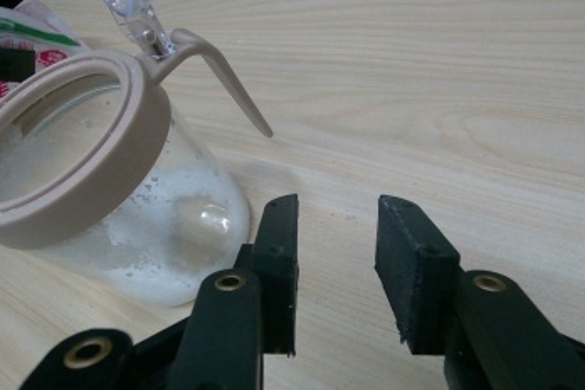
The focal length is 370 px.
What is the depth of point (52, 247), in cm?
11.6
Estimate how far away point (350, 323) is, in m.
0.153
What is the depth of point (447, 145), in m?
0.184
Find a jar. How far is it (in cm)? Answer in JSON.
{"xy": [93, 187], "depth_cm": 10.8}
